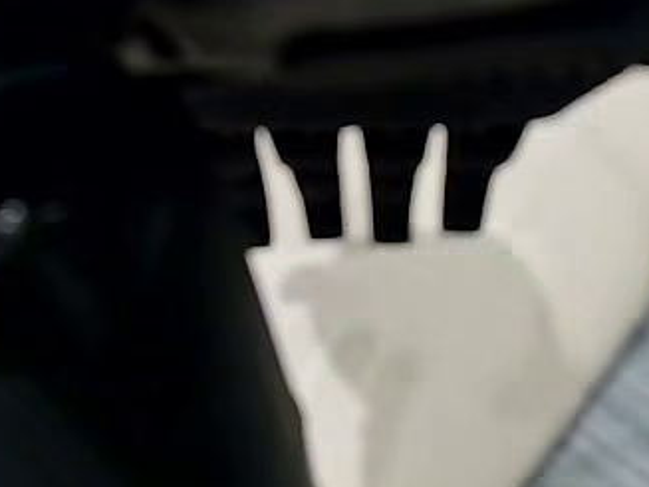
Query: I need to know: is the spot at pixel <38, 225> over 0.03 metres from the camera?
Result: yes
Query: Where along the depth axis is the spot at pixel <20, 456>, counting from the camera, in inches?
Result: roughly 3 inches
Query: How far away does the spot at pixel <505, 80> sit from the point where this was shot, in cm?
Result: roughly 6 centimetres
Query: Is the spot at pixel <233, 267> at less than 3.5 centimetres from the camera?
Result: no
